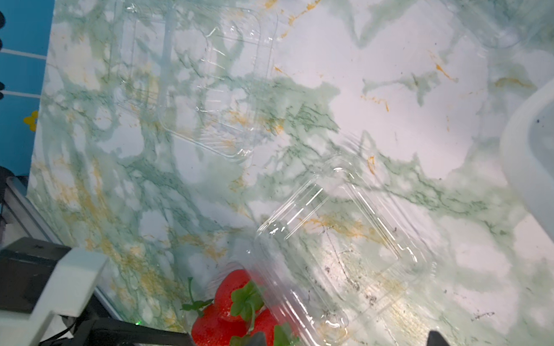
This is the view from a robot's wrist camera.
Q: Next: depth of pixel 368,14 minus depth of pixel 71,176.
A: -9.3 inches
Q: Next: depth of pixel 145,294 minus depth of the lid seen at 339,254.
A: 5.6 inches
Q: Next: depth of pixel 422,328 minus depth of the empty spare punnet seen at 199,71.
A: -4.3 inches
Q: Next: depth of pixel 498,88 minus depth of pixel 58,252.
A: -2.3 inches
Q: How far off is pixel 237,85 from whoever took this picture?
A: 10.0 inches
